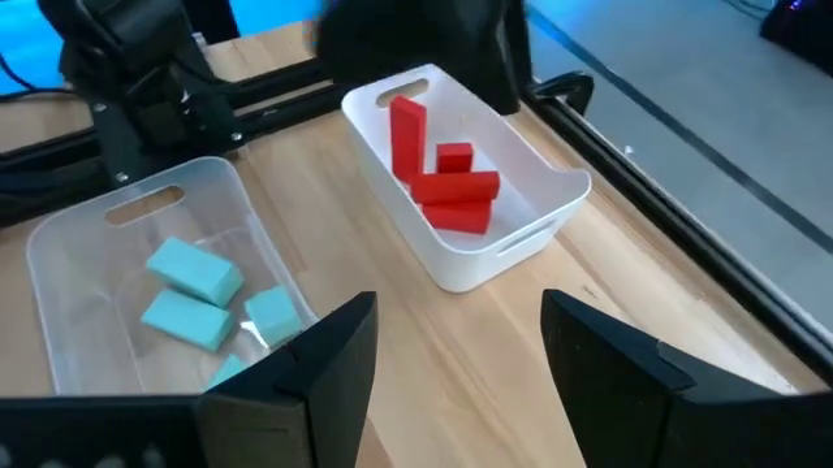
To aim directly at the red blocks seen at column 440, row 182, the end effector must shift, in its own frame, down.
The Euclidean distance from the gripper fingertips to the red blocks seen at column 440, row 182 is 259 mm.
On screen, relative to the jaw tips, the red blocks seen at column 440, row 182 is higher.
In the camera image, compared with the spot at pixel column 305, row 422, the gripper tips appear higher.
